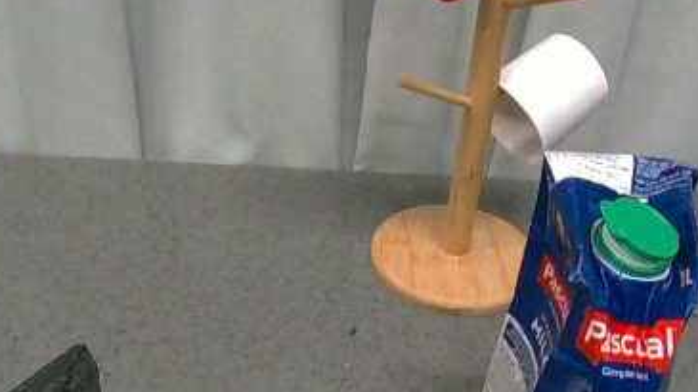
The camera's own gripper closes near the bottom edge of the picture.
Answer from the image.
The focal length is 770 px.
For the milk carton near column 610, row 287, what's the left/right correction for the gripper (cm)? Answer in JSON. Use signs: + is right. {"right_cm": 9.4}
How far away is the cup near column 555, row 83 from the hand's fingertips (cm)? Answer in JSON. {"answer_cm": 44.7}
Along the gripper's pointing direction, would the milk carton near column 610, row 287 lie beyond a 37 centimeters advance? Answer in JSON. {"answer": false}
